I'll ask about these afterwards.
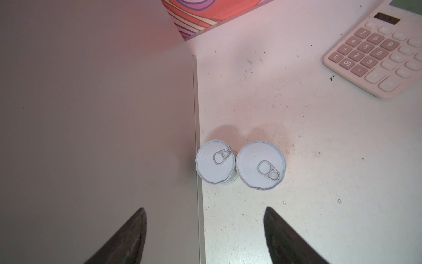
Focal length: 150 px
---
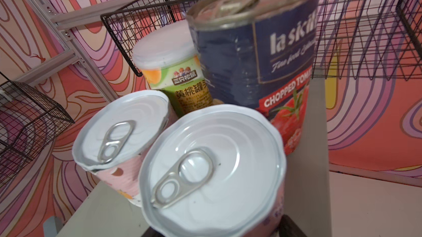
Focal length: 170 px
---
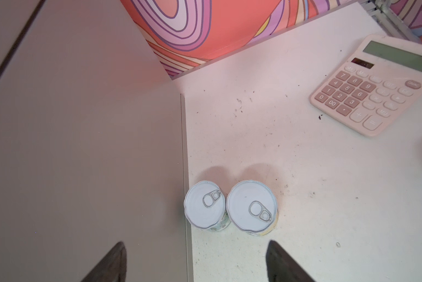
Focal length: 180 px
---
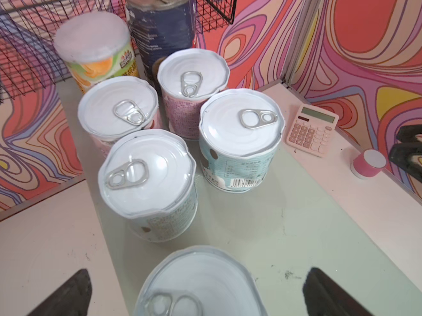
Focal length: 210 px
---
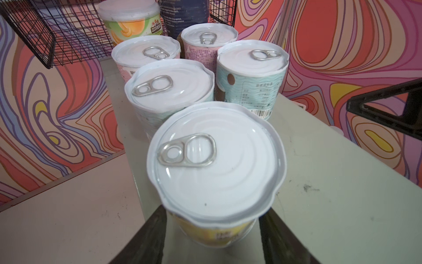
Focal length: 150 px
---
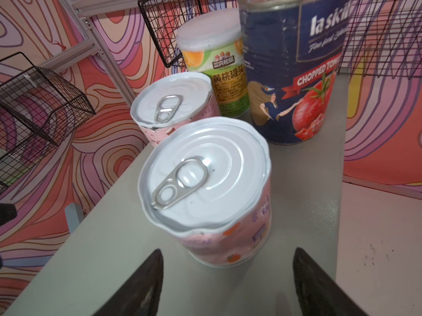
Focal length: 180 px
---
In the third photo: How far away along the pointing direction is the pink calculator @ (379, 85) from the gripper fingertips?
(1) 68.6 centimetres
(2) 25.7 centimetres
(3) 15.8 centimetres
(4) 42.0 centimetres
(2)
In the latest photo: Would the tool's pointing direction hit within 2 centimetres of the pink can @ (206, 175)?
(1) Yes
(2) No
(2)
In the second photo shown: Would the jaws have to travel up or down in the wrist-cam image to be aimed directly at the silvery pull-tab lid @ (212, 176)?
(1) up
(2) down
(1)
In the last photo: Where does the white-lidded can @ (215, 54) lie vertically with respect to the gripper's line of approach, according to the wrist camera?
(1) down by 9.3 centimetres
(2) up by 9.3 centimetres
(2)
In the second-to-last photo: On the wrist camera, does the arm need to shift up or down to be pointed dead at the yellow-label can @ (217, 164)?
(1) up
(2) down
(1)
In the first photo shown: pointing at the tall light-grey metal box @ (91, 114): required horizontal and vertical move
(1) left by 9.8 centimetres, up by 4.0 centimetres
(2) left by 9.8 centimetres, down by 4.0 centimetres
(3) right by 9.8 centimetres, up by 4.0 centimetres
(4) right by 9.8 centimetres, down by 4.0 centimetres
(1)
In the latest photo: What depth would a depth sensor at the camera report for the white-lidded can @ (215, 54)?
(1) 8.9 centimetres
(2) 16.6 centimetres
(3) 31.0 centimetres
(2)
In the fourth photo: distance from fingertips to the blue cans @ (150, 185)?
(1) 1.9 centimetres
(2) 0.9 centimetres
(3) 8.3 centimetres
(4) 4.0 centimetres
(3)
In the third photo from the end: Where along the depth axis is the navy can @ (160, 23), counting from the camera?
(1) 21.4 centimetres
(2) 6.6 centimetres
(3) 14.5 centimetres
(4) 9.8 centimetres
(1)
